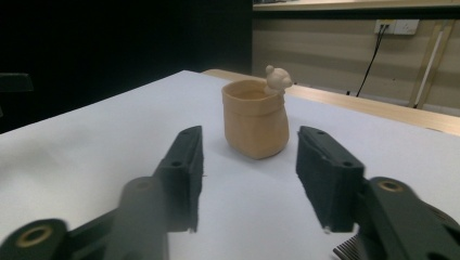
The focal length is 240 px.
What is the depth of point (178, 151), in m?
0.08
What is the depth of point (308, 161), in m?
0.09
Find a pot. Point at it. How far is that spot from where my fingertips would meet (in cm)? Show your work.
Where the fingertips would meet: pixel (248, 143), depth ≈ 11.2 cm
Pot: pixel (255, 122), depth ≈ 26.7 cm
Ahead = object depth - fingertip depth = 26.7 - 11.2 = 15.5 cm
Right of the fingertips ≈ 2.0 cm
Down from the fingertips ≈ -1.4 cm
Total distance = sqrt(ahead^2 + right^2 + down^2) = sqrt(15.5^2 + 2.0^2 + (-1.4)^2) = 15.7 cm
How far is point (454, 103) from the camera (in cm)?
114.2
